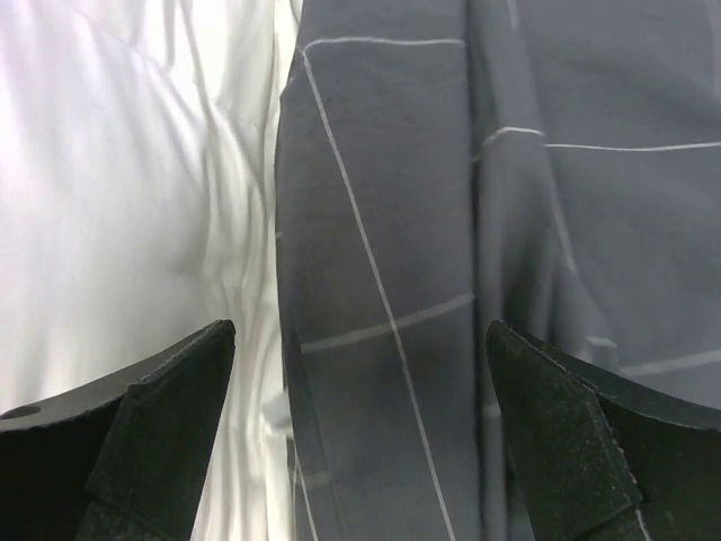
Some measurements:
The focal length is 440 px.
what depth is the spot at (x=660, y=488) at
[a] 6.2 centimetres [b] 12.3 centimetres
a
The spot at (x=148, y=490) further away than the spot at (x=296, y=258)?
[a] Yes [b] No
b
what is distance between the spot at (x=148, y=490) and the spot at (x=352, y=311)
[a] 2.6 centimetres [b] 4.7 centimetres [c] 8.3 centimetres [d] 1.5 centimetres
c
How far back from the lens is the spot at (x=143, y=444)?
[a] 30.9 centimetres [b] 9.1 centimetres [c] 20.5 centimetres [d] 13.7 centimetres
b
Compute the depth of the spot at (x=352, y=311) in camera coordinates.
[a] 10.9 centimetres [b] 15.7 centimetres [c] 7.6 centimetres
b
In this picture, how far from the camera is the spot at (x=605, y=425)?
[a] 14.1 centimetres [b] 7.5 centimetres
b
